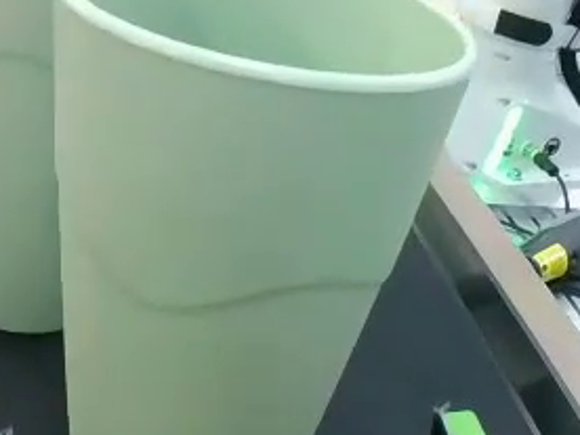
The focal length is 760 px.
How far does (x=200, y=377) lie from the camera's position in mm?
153

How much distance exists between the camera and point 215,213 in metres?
0.128

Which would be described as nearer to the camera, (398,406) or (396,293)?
(398,406)

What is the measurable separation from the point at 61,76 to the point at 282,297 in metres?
0.058

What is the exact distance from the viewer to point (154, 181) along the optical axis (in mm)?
127

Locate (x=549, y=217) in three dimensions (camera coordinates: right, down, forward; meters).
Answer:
(0.267, 0.001, 0.755)

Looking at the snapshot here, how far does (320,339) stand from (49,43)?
0.375 feet

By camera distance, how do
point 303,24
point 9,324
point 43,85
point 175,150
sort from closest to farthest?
point 175,150 → point 303,24 → point 43,85 → point 9,324

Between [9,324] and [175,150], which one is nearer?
[175,150]

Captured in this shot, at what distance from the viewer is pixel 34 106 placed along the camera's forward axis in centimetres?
21.4

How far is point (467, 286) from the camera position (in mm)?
352

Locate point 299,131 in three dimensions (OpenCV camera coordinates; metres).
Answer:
(0.002, -0.013, 0.118)

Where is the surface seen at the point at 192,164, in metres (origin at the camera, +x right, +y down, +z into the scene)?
(-0.016, -0.009, 0.123)

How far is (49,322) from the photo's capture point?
0.890 ft

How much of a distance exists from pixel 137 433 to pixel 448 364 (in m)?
0.172

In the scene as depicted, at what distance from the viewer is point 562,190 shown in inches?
28.59

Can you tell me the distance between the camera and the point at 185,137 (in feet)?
0.394

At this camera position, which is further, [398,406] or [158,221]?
[398,406]

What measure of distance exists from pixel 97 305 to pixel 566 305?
0.558 metres

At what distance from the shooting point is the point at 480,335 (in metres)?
0.329

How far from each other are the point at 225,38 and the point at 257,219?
7.6 cm

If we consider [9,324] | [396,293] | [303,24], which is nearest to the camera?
[303,24]

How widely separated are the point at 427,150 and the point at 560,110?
69.0 centimetres
